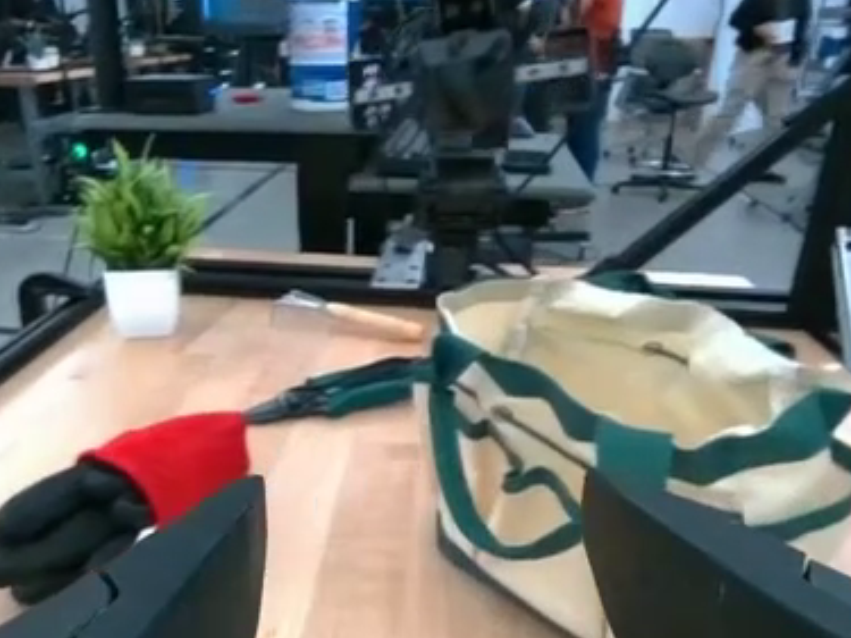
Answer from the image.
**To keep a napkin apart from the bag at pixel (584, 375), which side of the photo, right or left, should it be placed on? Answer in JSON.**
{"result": "left"}

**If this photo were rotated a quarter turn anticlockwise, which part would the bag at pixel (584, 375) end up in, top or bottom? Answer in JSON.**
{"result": "top"}

